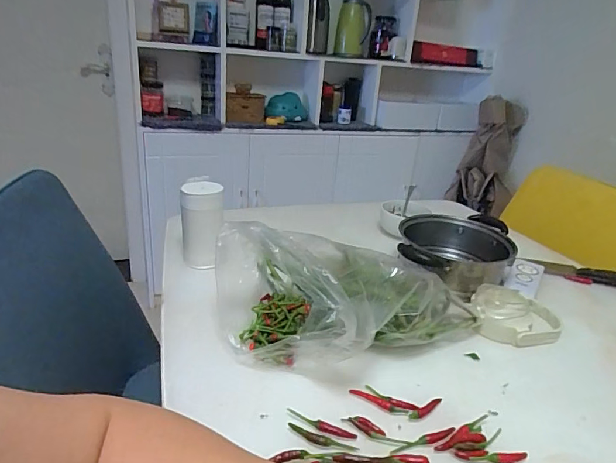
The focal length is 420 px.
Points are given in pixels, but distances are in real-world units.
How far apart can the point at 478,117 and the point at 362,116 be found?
0.52 m

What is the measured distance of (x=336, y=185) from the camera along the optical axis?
6.290 ft

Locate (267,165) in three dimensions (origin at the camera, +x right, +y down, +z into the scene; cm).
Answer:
(-16.9, -27.8, 177.1)

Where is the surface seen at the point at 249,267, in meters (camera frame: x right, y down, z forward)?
(-0.078, 0.047, 0.568)

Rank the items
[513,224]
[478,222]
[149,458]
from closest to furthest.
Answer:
[149,458]
[478,222]
[513,224]

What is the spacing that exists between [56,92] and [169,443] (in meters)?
1.79

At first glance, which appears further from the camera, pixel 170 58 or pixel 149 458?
pixel 170 58

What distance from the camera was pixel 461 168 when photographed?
6.330 feet

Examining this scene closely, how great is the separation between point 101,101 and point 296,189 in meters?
0.88

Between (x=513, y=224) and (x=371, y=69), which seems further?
(x=371, y=69)

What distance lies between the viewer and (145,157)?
5.090 feet

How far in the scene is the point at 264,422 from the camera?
44.5 centimetres

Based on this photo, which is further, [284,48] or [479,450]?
[284,48]

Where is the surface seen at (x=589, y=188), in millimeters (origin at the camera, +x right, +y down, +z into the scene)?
(582, -90, 869)

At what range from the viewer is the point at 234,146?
165.5cm

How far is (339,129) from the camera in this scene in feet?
5.98

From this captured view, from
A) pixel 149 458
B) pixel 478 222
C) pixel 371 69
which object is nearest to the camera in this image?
pixel 149 458

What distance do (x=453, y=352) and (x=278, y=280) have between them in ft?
0.84

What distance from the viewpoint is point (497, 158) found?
6.183 ft

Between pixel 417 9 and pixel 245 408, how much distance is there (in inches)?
66.00

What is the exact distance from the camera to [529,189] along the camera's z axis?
38.16 inches

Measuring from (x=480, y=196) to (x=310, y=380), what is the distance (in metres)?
1.61

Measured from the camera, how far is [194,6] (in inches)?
58.37
